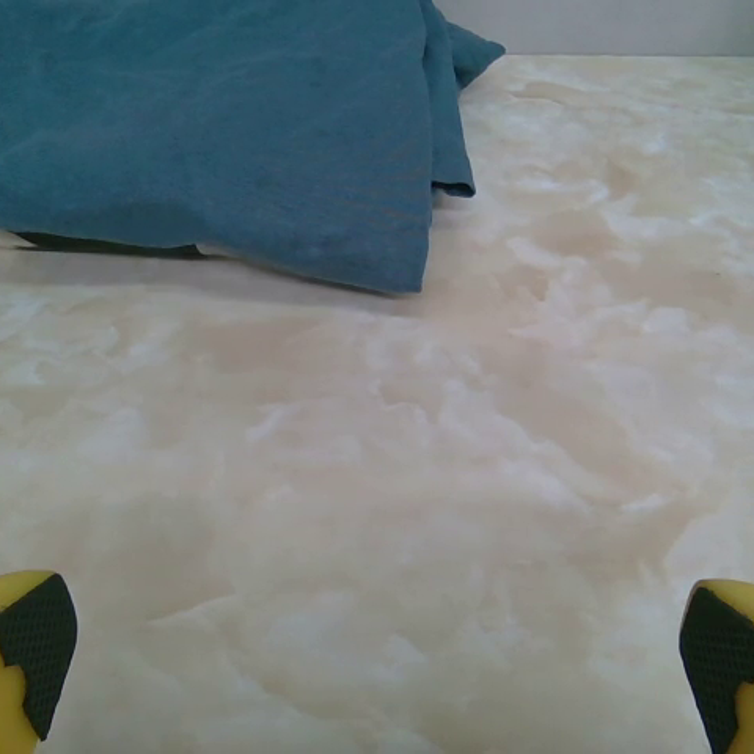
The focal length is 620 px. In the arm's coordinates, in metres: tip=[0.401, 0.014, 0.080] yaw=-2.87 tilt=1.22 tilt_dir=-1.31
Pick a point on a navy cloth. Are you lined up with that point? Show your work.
Navy cloth: pixel (285, 132)
Going straight down, the gripper lands at: (368, 731)
Offset right in the image ~ -0.035 m
Offset up in the image ~ 0.198 m
Image right, in the arm's axes = (cos(yaw), sin(yaw)) = (cos(-2.87), sin(-2.87)) = (-0.963, -0.268)
Image up, in the arm's axes = (-sin(yaw), cos(yaw)) = (0.268, -0.963)
Move = offset right * image right + offset up * image up = -0.035 * (-0.963, -0.268) + 0.198 * (0.268, -0.963) = (0.087, -0.181) m
Target = tip + move = (0.401, 0.014) + (0.087, -0.181) = (0.488, -0.167) m
Distance to move = sqrt(0.087**2 + (-0.181)**2) = 0.201 m
Lined up (within 0.02 m)? 0.201 >= 0.02, so no
